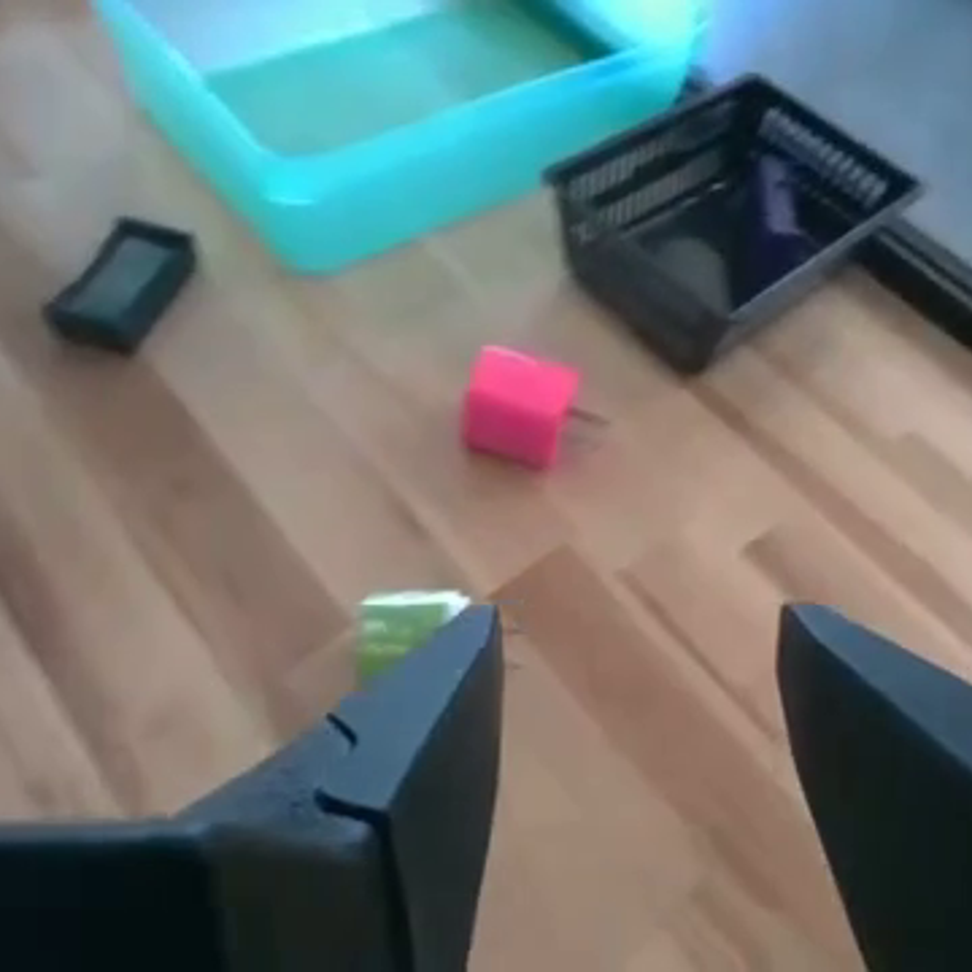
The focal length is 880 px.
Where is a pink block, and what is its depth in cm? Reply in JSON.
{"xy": [522, 390], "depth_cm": 33.3}
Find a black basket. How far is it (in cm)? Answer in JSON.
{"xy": [733, 198], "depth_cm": 46.2}
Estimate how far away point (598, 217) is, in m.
0.369
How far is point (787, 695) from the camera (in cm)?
10.2
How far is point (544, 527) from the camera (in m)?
0.339
